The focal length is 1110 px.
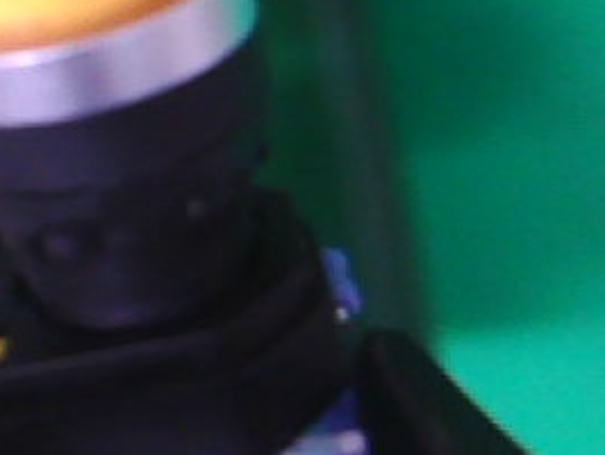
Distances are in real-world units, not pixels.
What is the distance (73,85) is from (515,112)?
10.0cm

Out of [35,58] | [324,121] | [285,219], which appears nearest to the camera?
[35,58]

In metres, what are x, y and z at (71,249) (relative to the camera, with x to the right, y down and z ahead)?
(-0.020, 0.002, 0.097)

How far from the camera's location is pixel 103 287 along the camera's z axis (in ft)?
0.326

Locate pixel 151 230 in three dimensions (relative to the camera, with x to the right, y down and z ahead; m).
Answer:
(-0.013, 0.000, 0.098)

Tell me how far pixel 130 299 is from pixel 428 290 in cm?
9.1

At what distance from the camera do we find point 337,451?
4.14 inches

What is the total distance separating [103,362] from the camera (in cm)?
9.9

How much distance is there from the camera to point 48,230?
97mm

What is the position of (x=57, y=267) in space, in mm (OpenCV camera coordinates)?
(-22, 4, 99)

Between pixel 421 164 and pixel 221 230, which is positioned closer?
pixel 221 230

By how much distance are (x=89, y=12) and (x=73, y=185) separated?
1.5 cm

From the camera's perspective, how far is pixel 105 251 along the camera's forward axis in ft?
0.320

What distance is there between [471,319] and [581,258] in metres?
0.020

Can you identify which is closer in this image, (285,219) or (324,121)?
(285,219)

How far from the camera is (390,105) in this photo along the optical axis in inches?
6.76

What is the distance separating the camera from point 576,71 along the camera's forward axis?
173mm

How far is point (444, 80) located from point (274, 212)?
2.60 inches

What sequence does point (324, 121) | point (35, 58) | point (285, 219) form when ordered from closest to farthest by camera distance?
point (35, 58) < point (285, 219) < point (324, 121)

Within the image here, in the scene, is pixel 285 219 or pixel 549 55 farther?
pixel 549 55

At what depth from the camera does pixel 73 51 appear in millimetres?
89

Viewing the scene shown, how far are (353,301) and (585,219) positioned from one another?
7.5 centimetres

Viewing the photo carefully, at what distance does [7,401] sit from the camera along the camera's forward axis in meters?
0.097
